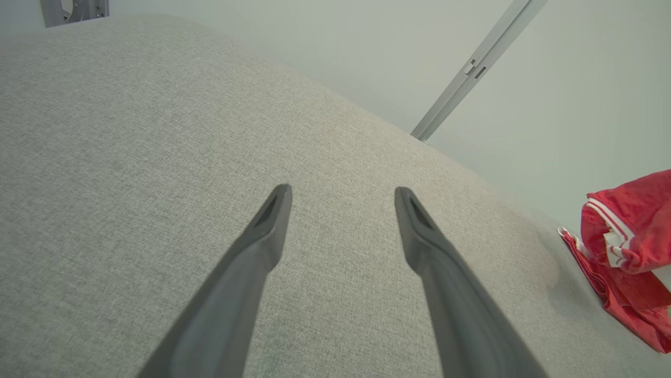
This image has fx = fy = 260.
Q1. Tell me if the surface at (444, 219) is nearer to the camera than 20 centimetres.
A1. no

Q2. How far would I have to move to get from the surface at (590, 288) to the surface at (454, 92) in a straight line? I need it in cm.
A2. 52.6 centimetres

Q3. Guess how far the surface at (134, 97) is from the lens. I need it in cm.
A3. 22.4 centimetres

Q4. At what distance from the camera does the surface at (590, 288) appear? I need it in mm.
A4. 365 millimetres

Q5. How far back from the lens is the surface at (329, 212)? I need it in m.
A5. 0.231 metres

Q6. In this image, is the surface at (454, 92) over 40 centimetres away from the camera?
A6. yes

